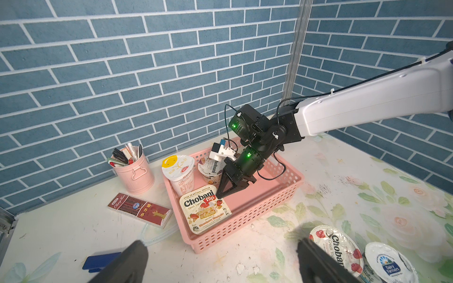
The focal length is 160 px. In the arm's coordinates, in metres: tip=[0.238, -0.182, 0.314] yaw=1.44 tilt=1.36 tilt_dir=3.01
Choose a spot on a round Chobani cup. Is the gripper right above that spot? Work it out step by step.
Round Chobani cup: pixel (209, 169)
Spot straight below the gripper: below the picture
Gap right in the picture ~ -0.042 m
Gap up in the picture ~ 0.308 m
Picture right, in the arm's axes = (cos(yaw), sin(yaw)) = (cos(1.44), sin(1.44)) = (0.130, 0.991)
Picture up, in the arm's axes = (-sin(yaw), cos(yaw)) = (-0.991, 0.130)
Move = gap right * picture right + gap up * picture up = -0.042 * (0.130, 0.991) + 0.308 * (-0.991, 0.130) = (-0.311, -0.002) m
New position = tip + move = (0.238, -0.182) + (-0.311, -0.002) = (-0.073, -0.184) m
Length of the move = sqrt((-0.311)**2 + (-0.002)**2) = 0.311 m
Lined up (within 0.02 m)? 0.311 >= 0.02, so no
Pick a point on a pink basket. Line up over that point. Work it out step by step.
Pink basket: pixel (282, 193)
Spot straight below the gripper: below the picture
Gap right in the picture ~ 0.154 m
Gap up in the picture ~ 0.213 m
Picture right, in the arm's axes = (cos(yaw), sin(yaw)) = (cos(1.44), sin(1.44)) = (0.130, 0.991)
Picture up, in the arm's axes = (-sin(yaw), cos(yaw)) = (-0.991, 0.130)
Move = gap right * picture right + gap up * picture up = 0.154 * (0.130, 0.991) + 0.213 * (-0.991, 0.130) = (-0.191, 0.180) m
New position = tip + move = (0.238, -0.182) + (-0.191, 0.180) = (0.047, -0.002) m
Length of the move = sqrt((-0.191)**2 + 0.180**2) = 0.262 m
Lined up before moving (within 0.02 m)? 0.262 >= 0.02, so no
